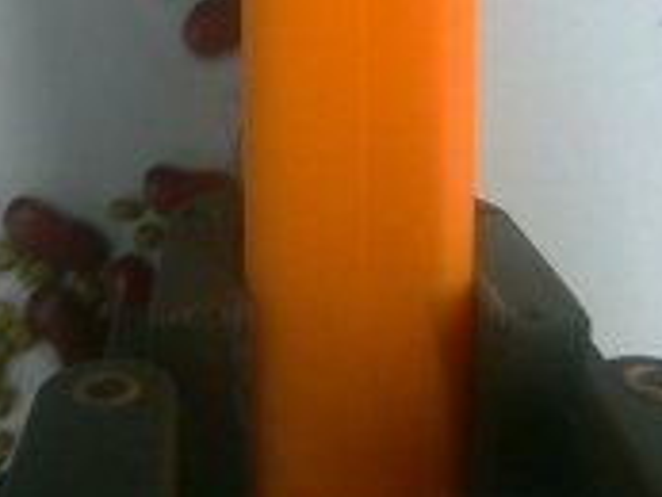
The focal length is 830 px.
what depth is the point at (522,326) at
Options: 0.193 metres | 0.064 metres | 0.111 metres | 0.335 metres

0.064 metres

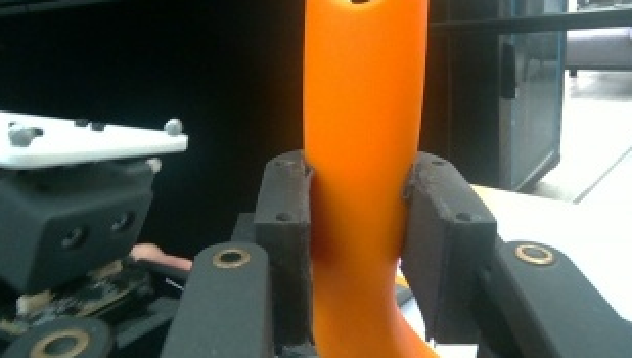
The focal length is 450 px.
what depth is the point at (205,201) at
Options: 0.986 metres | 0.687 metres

0.986 metres

